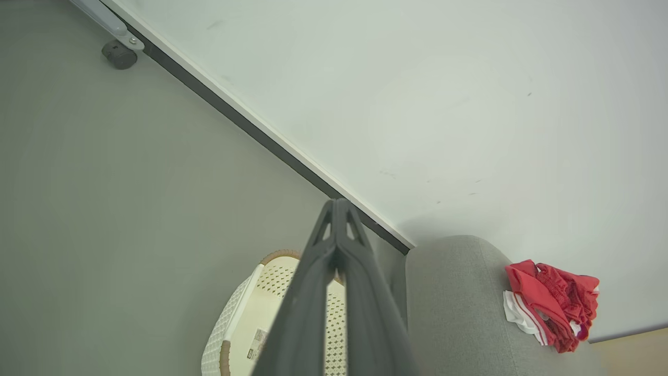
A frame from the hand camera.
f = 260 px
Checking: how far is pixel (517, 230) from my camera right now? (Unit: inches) 31.6
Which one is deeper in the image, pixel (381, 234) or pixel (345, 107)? pixel (381, 234)
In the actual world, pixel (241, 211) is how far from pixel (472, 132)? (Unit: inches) 23.4
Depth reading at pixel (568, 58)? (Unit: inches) 19.3
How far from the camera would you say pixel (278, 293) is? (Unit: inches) 20.6
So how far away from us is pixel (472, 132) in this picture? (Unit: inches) 24.5
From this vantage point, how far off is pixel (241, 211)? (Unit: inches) 23.2
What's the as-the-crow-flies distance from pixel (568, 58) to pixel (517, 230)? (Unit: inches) 20.2
